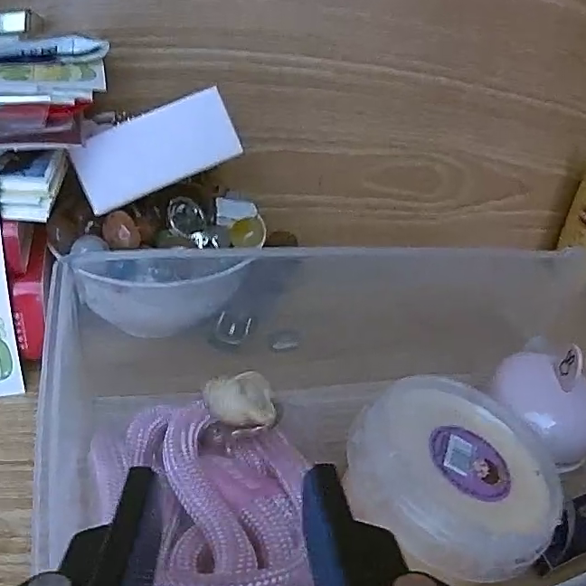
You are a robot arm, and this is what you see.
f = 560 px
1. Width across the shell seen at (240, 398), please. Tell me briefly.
Close to 0.023 m.
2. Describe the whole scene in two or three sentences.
A clear plastic bin sits on a wood-grain surface, holding a coiled pink mesh tube or rope, a pale shell-like object, a translucent tub with a purple label and a round pale pink item. Behind the bin is a bowl of polished stones with a white card lying across it, next to a stack of papers and small packets on the left. The two dark fingers of a gripper reach in from the bottom edge.
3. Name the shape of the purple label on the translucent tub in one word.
Oval
